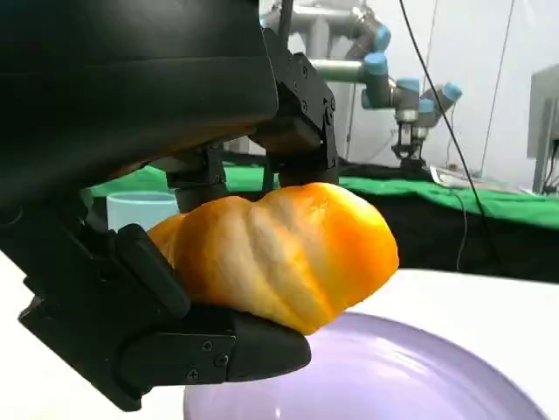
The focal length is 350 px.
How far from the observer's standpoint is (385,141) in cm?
177.6

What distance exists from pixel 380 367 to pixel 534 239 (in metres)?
0.585

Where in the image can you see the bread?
[279,249]

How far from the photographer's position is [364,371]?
243 mm

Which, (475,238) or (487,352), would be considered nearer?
(487,352)

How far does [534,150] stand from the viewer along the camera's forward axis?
3.782ft

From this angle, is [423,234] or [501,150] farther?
[501,150]

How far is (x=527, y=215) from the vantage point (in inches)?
25.72

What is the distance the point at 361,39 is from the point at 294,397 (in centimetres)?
130.6

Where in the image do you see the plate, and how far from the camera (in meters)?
[410,376], 0.237 meters

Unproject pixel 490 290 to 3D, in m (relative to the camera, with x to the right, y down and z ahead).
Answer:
(0.261, 0.100, 0.431)

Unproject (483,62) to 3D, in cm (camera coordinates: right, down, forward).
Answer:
(90.1, -67.5, 153.9)

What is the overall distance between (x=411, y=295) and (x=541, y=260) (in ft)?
1.436

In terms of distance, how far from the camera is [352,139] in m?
1.823

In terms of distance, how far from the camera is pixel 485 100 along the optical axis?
5.133 feet

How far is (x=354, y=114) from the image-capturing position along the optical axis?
1.798 meters

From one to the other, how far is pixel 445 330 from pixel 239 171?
22.40 inches

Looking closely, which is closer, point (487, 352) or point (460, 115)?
point (487, 352)

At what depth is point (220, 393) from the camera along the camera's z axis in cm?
20.6
